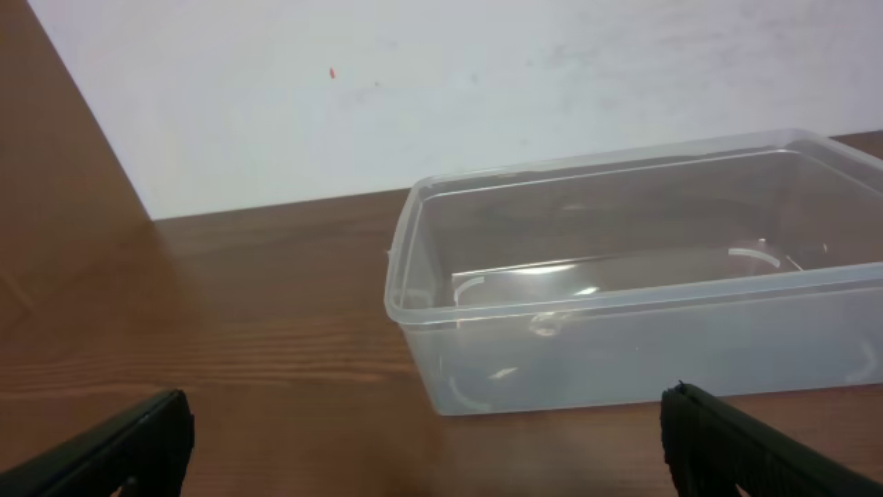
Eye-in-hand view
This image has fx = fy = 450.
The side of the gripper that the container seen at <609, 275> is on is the right.
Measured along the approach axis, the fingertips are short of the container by 271 millimeters.
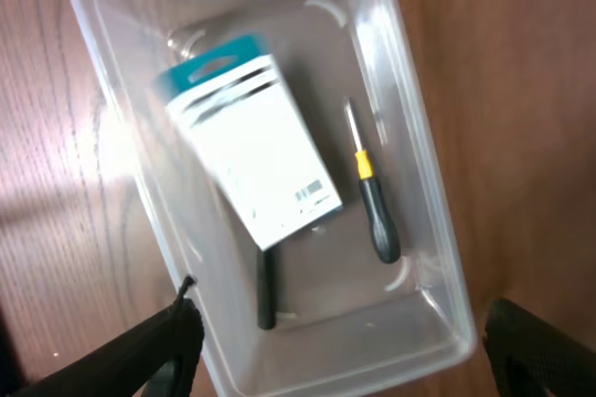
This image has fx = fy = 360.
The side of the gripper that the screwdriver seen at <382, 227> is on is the right.
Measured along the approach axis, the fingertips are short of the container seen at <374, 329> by 185 millimeters.
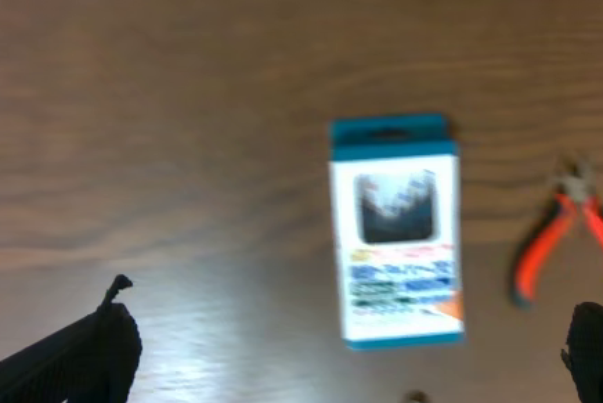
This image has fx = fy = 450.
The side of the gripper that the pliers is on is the right.
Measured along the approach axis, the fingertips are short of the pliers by 197 millimeters.
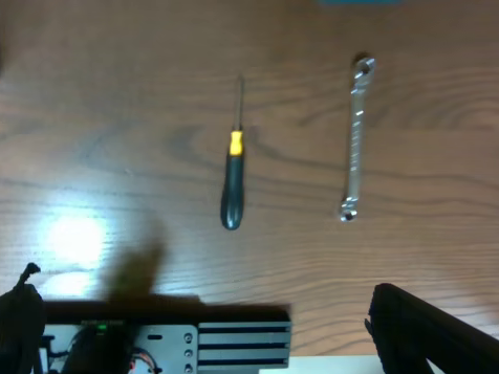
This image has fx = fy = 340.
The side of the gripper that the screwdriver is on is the right.
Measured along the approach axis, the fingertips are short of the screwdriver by 237 millimeters.
